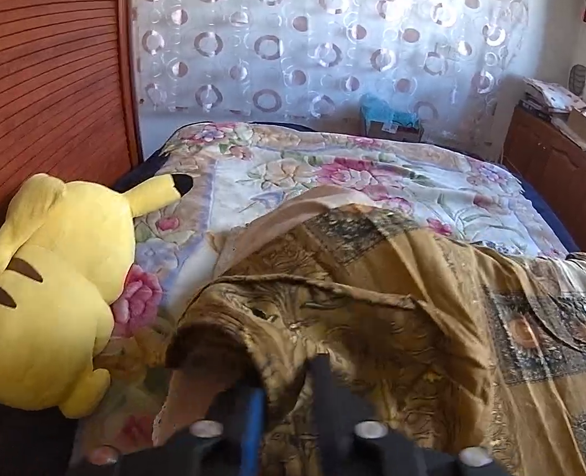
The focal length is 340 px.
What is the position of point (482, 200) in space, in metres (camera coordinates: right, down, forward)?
(0.631, -0.144, 1.021)

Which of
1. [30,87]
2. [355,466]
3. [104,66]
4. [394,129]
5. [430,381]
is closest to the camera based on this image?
[355,466]

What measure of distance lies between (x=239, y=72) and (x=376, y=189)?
3.825 feet

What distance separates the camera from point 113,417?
36.7 centimetres

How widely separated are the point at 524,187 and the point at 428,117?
796mm

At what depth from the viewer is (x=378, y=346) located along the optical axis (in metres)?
0.149

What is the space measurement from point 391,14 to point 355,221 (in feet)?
5.930

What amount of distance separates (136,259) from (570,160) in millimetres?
1954

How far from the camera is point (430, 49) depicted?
1.591 meters

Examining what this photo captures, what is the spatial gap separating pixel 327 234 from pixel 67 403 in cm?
39.7

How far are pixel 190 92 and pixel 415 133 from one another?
123.7 cm

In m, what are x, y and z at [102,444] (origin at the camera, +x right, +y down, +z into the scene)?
(-0.251, 0.260, 0.333)

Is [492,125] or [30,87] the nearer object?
[30,87]

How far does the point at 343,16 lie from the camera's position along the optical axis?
4.940ft

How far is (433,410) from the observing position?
0.135m

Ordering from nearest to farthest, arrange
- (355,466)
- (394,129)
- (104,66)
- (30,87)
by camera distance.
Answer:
(355,466), (30,87), (104,66), (394,129)

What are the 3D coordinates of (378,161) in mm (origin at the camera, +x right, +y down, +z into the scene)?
(292, -266, 1135)

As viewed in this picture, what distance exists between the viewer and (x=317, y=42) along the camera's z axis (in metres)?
1.593

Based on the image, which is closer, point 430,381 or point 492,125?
point 430,381

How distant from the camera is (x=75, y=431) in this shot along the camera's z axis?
0.338 m

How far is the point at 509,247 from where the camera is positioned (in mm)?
827

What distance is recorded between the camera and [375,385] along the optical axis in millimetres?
143

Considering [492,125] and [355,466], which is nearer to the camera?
[355,466]
